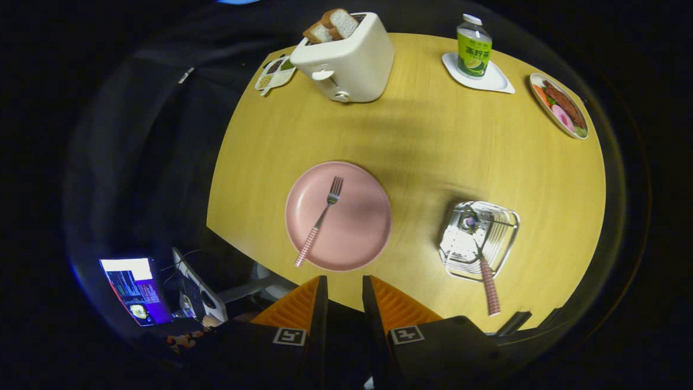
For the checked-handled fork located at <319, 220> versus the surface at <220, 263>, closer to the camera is the checked-handled fork located at <319, 220>.
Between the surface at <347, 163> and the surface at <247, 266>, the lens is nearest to the surface at <347, 163>.
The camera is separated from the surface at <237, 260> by 1092 millimetres.
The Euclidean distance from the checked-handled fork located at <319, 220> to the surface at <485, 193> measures 300 millimetres.
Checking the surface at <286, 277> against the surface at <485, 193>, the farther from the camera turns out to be the surface at <286, 277>.
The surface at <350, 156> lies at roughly 355 millimetres from the camera.
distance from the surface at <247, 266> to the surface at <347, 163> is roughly 1241 millimetres
